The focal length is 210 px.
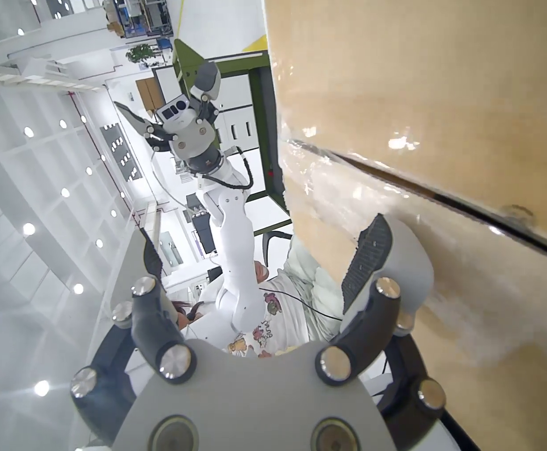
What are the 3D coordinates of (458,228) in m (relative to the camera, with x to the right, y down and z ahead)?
(0.065, 0.001, 0.073)

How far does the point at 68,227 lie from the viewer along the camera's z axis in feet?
13.709

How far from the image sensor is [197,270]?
594.8 cm

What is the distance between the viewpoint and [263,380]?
0.055 m

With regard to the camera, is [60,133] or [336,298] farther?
[60,133]

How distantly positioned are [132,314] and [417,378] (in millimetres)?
99

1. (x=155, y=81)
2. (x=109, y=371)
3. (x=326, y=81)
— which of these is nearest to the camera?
(x=109, y=371)

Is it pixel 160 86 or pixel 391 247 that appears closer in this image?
pixel 391 247

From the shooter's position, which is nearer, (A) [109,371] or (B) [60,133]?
(A) [109,371]

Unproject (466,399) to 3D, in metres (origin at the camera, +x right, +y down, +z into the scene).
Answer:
(0.096, 0.086, 0.097)

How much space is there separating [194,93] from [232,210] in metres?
0.203

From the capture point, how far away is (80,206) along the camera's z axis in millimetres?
4652

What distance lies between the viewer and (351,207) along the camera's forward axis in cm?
12.1

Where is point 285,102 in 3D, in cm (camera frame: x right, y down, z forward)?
(0.8, -8.5, 14.2)

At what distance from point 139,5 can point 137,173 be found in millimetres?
4051

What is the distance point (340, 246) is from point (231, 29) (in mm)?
2661

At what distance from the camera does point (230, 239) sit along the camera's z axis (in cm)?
43.0

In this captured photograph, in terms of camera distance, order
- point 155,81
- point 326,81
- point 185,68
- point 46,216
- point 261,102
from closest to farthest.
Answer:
point 326,81 < point 185,68 < point 261,102 < point 155,81 < point 46,216

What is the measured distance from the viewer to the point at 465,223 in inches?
2.78

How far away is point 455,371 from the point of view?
0.099 m

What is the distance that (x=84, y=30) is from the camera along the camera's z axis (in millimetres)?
3591

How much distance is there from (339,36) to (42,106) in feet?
23.604

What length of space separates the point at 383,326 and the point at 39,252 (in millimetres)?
5807
